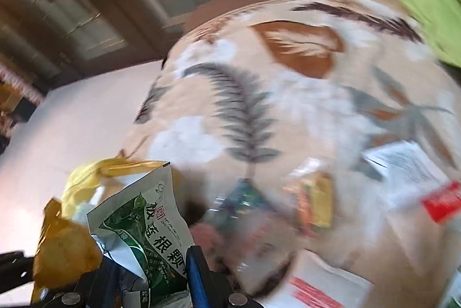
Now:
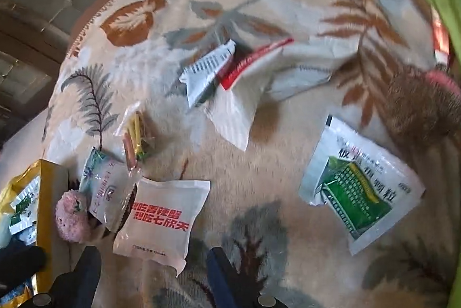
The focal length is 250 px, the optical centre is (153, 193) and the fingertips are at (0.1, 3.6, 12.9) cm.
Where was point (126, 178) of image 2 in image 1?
[286, 241]
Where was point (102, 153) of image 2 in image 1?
[254, 192]
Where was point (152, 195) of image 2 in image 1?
[319, 278]
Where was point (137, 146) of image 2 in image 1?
[323, 216]
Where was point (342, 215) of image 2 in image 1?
out of view
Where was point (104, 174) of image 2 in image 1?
[261, 225]
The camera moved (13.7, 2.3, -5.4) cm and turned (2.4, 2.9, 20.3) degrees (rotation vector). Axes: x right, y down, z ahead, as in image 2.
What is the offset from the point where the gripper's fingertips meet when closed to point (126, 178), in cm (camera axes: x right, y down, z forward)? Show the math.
Same point in image 1: (286, 241)
Lens distortion: too large to triangulate
Depth: about 24.1 cm
Right of the camera = (x - centre x) * depth / focal length = (126 - 153) * 24.1 / 250 = -2.6 cm
Down from the camera = (y - centre y) * depth / focal length = (178 - 193) * 24.1 / 250 = -1.4 cm
Offset = (right, down, depth) - fingertips = (-2.6, -1.4, 24.1) - (0.1, 3.6, 12.9) = (-2.7, -5.0, 11.2) cm
Between the fingers? no
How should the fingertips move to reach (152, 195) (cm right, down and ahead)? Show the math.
Same point in image 1: (319, 278)
Lens distortion: too large to triangulate
Depth: about 21.3 cm
Right of the camera = (x - centre x) * depth / focal length = (152 - 153) * 21.3 / 250 = -0.1 cm
Down from the camera = (y - centre y) * depth / focal length = (195 - 193) * 21.3 / 250 = 0.2 cm
Offset = (right, down, depth) - fingertips = (-0.1, 0.2, 21.3) - (0.1, 3.6, 12.9) = (-0.2, -3.4, 8.4) cm
Between the fingers? no
